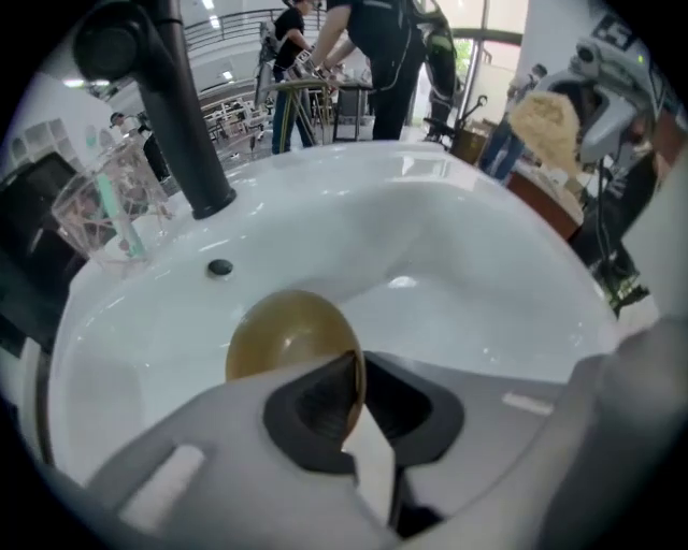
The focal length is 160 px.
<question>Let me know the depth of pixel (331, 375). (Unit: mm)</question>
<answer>I'd say 73 mm.</answer>
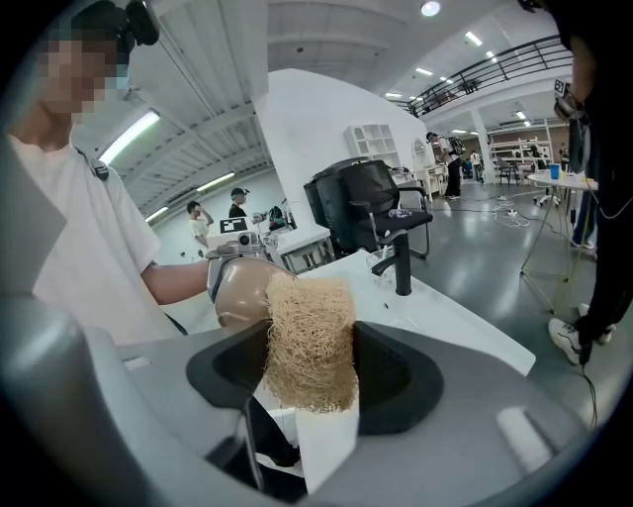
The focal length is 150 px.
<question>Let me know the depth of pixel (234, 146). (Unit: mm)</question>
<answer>I'd say 2937 mm.</answer>
